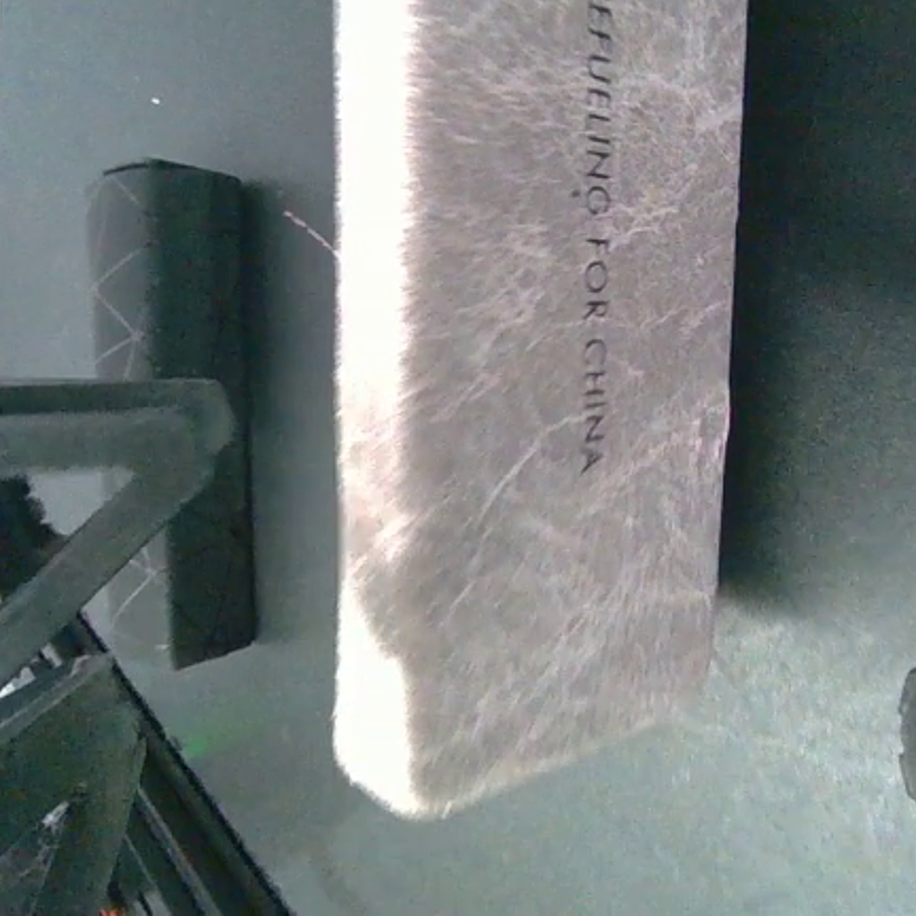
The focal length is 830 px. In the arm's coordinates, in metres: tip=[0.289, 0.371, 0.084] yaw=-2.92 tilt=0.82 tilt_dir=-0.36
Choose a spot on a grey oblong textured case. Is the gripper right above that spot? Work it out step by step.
Grey oblong textured case: at (541, 47)
Where the gripper would land: (795, 576)
Offset right in the picture ≈ -0.008 m
Offset up in the picture ≈ 0.081 m
Picture right, in the arm's axes = (cos(yaw), sin(yaw)) = (cos(-2.92), sin(-2.92)) = (-0.976, -0.220)
Picture up, in the arm's axes = (-sin(yaw), cos(yaw)) = (0.220, -0.976)
Move = offset right × picture right + offset up × picture up = -0.008 × (-0.976, -0.220) + 0.081 × (0.220, -0.976) = (0.026, -0.077) m
Target = tip + move = (0.289, 0.371) + (0.026, -0.077) = (0.315, 0.294) m
Length of the move = √(0.026² + (-0.077)²) = 0.081 m
Lined up (within 0.02 m)? 0.081 ≥ 0.02, so no
